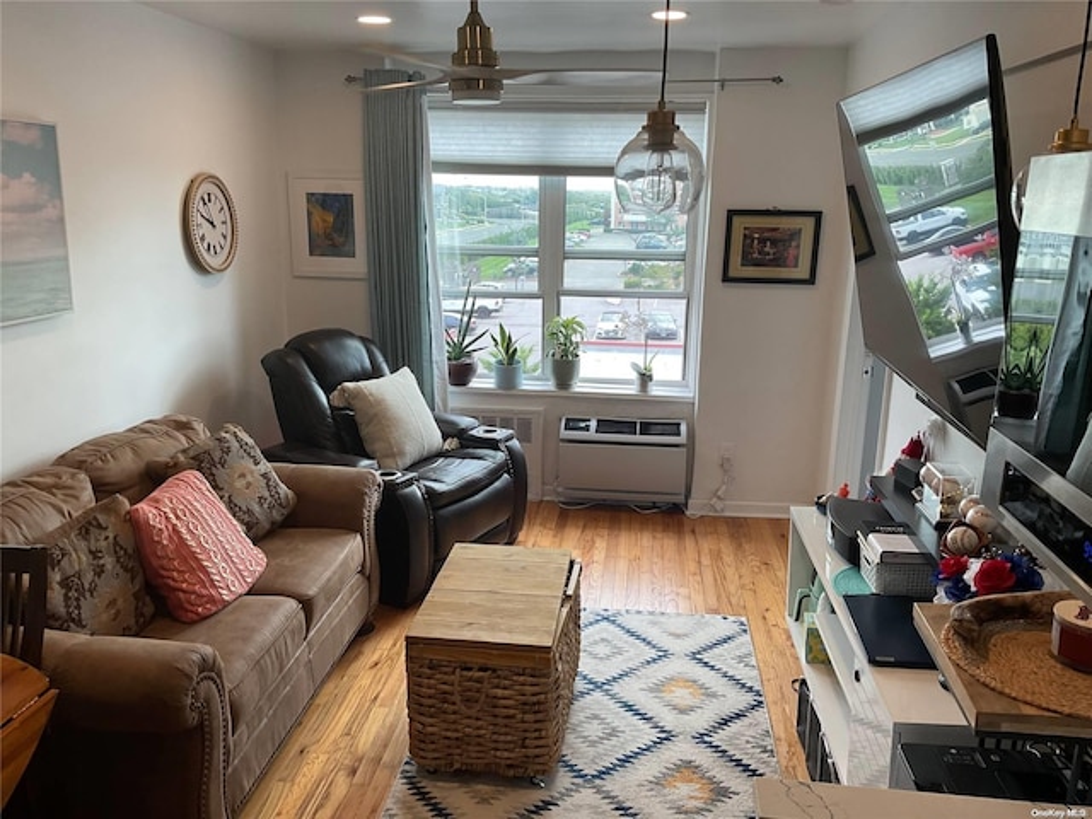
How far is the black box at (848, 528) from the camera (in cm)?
263.3
